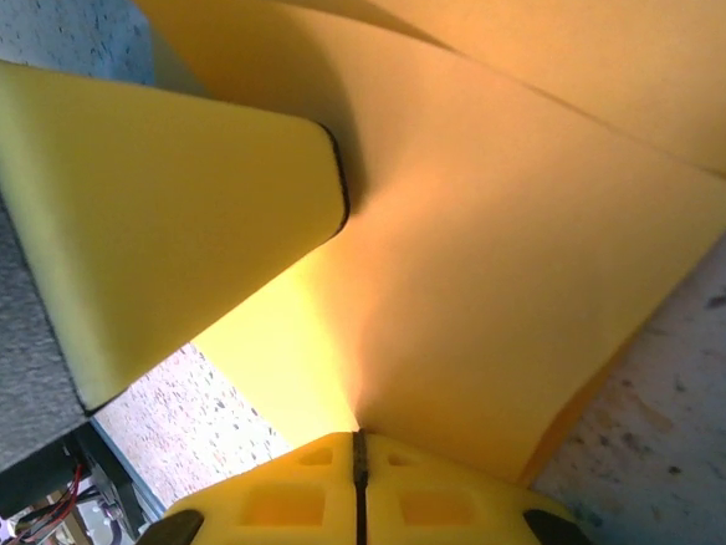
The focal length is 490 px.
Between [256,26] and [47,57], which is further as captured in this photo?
[47,57]

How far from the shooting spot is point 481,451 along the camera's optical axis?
7.2cm

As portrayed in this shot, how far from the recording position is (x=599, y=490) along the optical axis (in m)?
0.060

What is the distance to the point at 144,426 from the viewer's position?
0.223 m

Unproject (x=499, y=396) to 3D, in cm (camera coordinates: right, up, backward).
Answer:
(1.8, -1.7, -6.6)

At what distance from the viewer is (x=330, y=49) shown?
0.063m

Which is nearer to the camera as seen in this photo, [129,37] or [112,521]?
[129,37]

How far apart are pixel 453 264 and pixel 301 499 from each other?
4.0 cm

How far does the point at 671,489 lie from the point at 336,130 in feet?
0.196

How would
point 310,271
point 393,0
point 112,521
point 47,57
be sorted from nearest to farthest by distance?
point 393,0
point 310,271
point 47,57
point 112,521

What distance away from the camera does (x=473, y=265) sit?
0.200 ft

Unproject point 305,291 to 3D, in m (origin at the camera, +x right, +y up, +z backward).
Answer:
(-0.011, -0.004, -0.089)

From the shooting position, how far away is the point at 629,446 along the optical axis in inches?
2.17

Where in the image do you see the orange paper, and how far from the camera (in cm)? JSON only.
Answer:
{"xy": [540, 260], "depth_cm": 5.4}

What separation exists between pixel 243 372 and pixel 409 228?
0.074 m

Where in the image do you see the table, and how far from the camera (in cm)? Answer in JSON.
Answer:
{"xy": [689, 397], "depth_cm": 4.9}

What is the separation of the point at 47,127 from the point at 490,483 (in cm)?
6.9

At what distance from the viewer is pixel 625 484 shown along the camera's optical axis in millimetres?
57

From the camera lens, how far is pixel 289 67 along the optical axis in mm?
69
